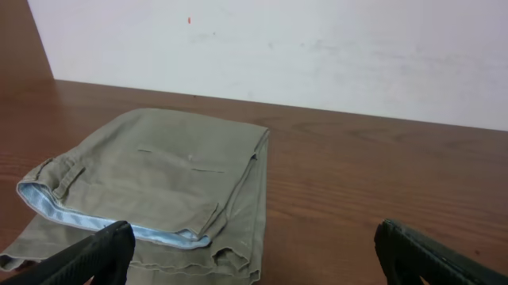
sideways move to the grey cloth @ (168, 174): left: 4.3 inches
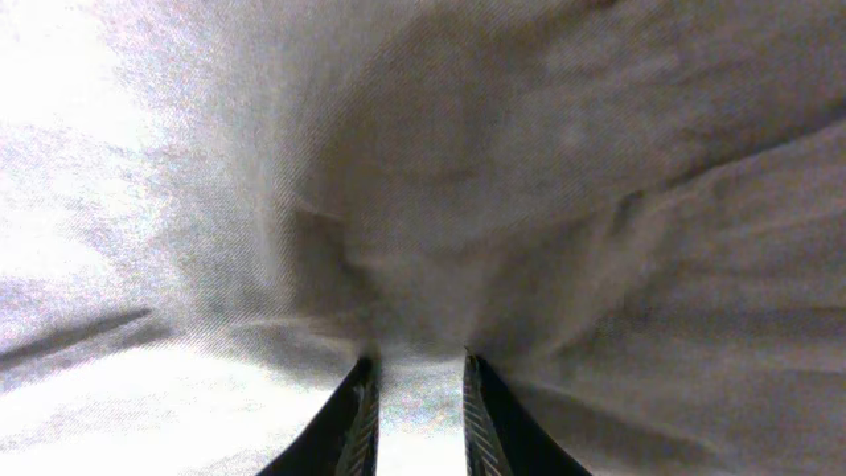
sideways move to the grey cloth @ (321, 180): left: 0.7 inches
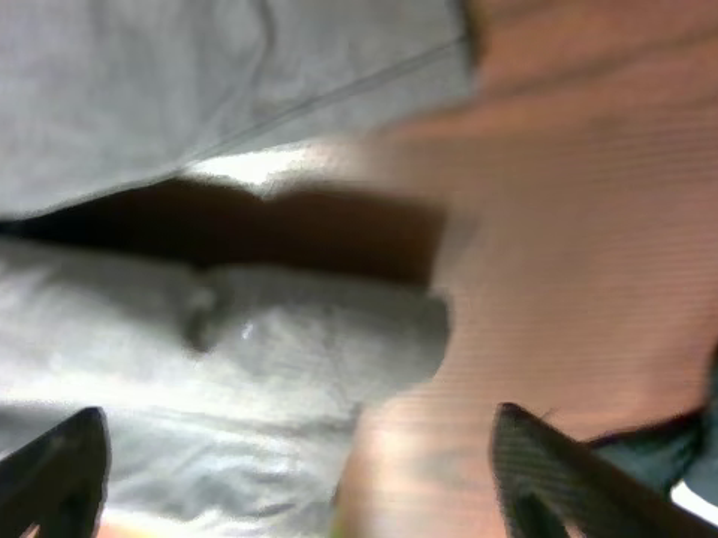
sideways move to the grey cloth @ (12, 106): left: 4.2 inches
